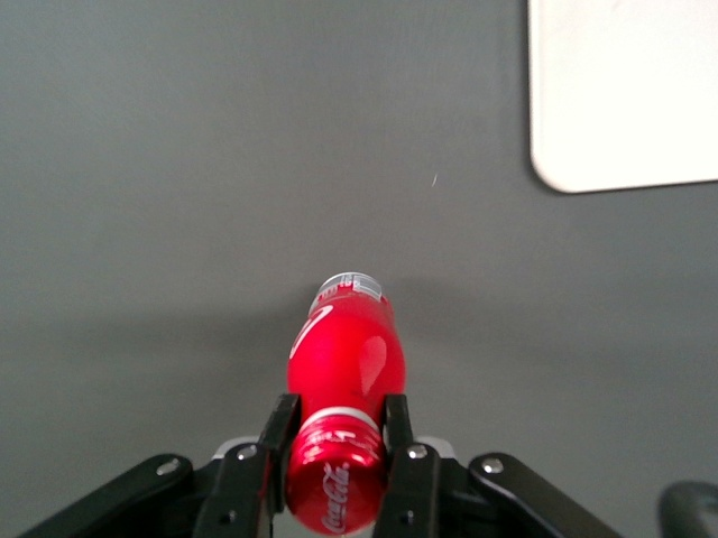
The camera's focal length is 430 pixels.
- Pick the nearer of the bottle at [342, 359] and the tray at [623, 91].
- the bottle
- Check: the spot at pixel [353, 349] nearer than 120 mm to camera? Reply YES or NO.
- NO
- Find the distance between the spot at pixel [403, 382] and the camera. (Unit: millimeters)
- 175 mm
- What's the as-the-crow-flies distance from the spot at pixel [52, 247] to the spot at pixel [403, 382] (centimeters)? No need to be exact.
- 32 cm
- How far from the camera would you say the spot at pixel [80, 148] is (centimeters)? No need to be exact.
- 33 cm
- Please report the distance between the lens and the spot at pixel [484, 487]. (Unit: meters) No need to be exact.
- 0.10 m
